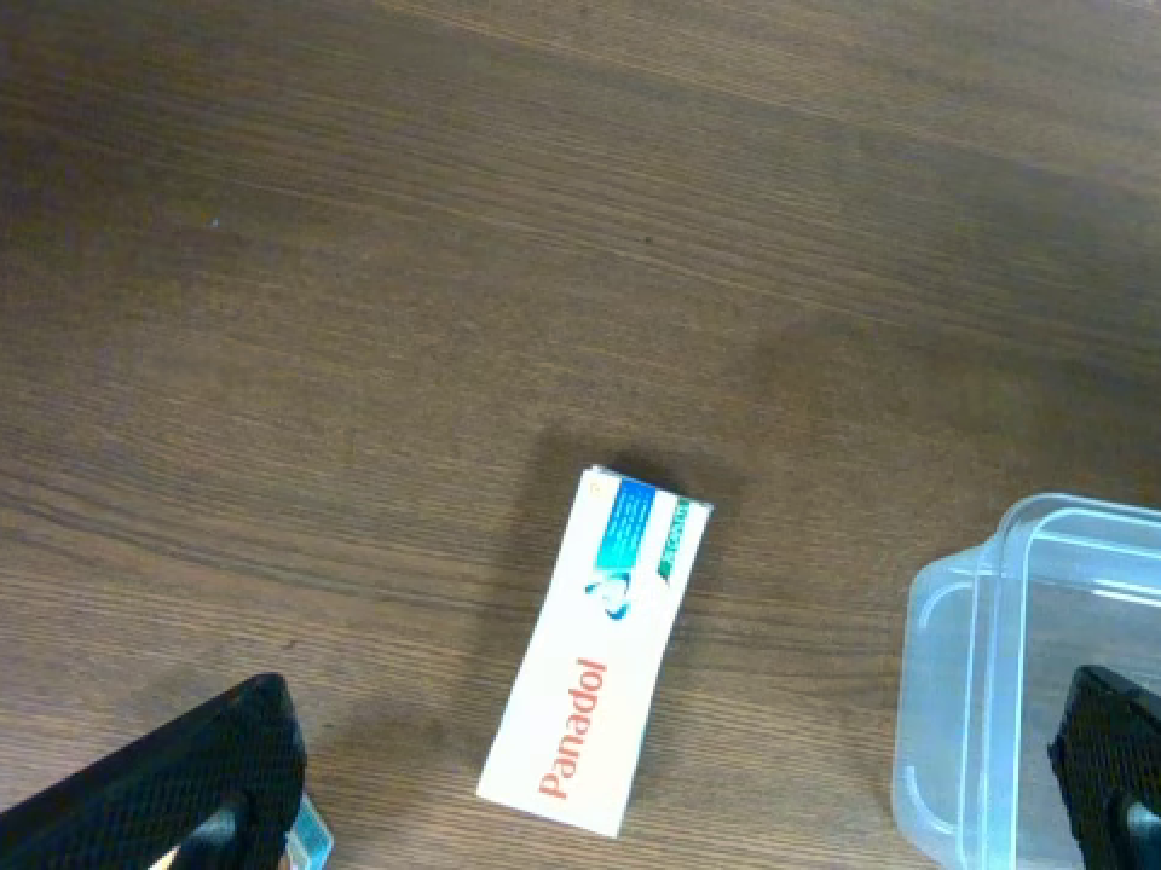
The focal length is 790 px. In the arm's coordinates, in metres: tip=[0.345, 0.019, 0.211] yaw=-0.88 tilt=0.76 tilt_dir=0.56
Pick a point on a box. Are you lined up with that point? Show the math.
Box: pixel (596, 651)
Spot straight below the gripper: (613, 686)
Error right in the picture ~ -0.006 m
Error up in the picture ~ 0.013 m
Picture right, in the arm's axes = (cos(yaw), sin(yaw)) = (cos(-0.88), sin(-0.88)) = (0.637, -0.771)
Picture up, in the arm's axes = (-sin(yaw), cos(yaw)) = (0.771, 0.637)
Move = error right * picture right + error up * picture up = -0.006 * (0.637, -0.771) + 0.013 * (0.771, 0.637) = (0.006, 0.013) m
Target = tip + move = (0.345, 0.019) + (0.006, 0.013) = (0.351, 0.032) m
Distance to move = sqrt(0.006**2 + 0.013**2) = 0.014 m
Lined up (within 0.02 m)? 0.014 < 0.02, so yes
